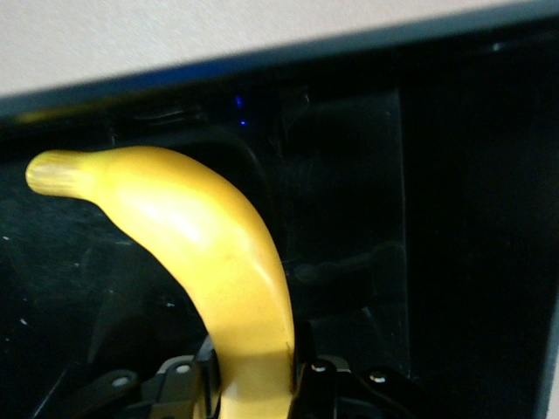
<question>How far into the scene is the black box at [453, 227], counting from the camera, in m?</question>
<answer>The black box at [453, 227] sits about 0.152 meters away.</answer>
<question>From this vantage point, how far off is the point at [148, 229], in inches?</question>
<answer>It's 4.0 inches away.</answer>
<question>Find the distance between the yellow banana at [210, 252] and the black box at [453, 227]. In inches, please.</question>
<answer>Approximately 4.4 inches.</answer>
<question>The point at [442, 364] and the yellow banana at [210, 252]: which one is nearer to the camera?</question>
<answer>The yellow banana at [210, 252].</answer>
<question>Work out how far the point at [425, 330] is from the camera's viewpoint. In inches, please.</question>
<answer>The camera is 7.9 inches from the point at [425, 330].</answer>
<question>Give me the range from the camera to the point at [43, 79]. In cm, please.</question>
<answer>It's roughly 15.5 centimeters from the lens.</answer>
